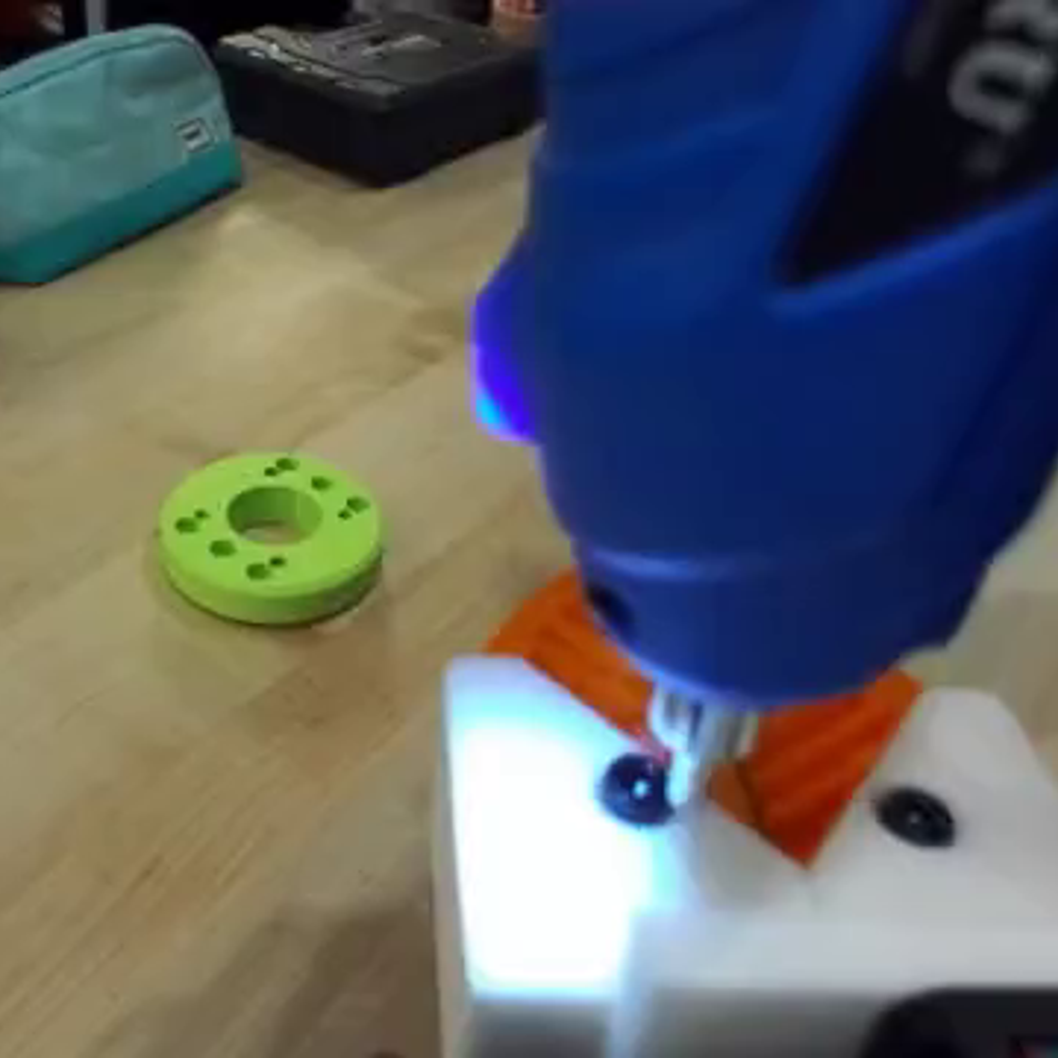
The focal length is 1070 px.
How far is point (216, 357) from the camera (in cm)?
55.0
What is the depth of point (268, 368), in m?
0.55
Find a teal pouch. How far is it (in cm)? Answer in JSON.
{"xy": [74, 148], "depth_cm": 59.2}
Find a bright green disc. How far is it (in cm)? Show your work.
Position in the image: (271, 542)
Endpoints: (160, 539), (380, 539)
Size in pixels = 380 - 160 = 220 px
Real size ≈ 8.4 cm
Depth = focal length * real size / size in pixels = 1070 * 8.4 / 220 = 40.9 cm
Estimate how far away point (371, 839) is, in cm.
33.6
